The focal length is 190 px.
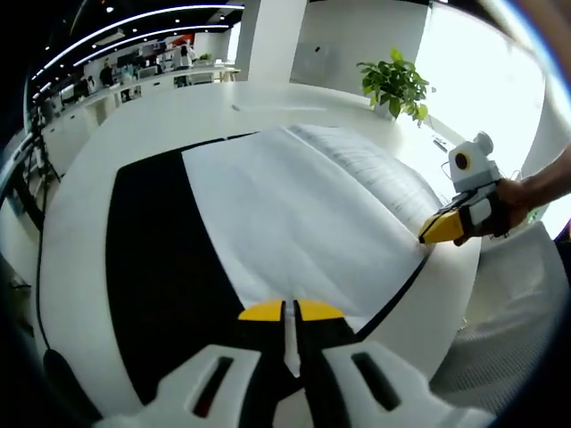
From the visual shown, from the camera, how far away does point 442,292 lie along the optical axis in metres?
0.142

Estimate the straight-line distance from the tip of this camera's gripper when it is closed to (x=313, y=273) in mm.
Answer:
33

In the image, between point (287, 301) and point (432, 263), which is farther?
point (432, 263)

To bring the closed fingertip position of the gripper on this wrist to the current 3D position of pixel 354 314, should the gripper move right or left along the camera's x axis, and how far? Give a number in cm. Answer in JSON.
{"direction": "right", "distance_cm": 4.6}

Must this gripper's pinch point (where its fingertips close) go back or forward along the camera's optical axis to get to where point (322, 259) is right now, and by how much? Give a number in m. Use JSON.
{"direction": "forward", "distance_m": 0.035}

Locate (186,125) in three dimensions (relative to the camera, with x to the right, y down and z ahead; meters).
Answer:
(-0.209, -0.180, 0.311)

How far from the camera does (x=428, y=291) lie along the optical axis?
0.142 m

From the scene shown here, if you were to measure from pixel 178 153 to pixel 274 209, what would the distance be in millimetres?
178

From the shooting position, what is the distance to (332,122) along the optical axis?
0.437 m

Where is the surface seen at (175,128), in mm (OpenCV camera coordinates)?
(-224, -168, 295)

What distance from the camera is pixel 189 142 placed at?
26.1 centimetres

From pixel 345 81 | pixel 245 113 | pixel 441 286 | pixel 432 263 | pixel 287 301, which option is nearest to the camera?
pixel 287 301

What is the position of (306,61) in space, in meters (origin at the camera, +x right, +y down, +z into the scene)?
(0.319, -2.750, 2.581)

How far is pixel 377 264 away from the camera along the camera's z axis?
15.3cm

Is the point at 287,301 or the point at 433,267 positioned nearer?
the point at 287,301

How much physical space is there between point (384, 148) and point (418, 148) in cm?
25.5

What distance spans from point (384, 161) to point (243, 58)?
2.936 m

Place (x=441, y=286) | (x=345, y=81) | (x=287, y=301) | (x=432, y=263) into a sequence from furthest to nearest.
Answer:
(x=345, y=81) → (x=432, y=263) → (x=441, y=286) → (x=287, y=301)

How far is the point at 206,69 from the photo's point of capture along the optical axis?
1.711m

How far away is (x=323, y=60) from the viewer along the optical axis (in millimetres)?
2353

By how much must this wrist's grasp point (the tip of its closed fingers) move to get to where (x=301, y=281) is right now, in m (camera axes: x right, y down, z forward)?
(0.006, -0.008, 0.020)

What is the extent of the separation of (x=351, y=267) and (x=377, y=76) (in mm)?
902

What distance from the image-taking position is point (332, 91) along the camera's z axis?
101.2cm

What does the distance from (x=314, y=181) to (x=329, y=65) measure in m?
3.317

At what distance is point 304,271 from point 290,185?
4.11 inches

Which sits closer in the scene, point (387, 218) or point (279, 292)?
point (279, 292)

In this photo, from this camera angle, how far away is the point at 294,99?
0.578 meters
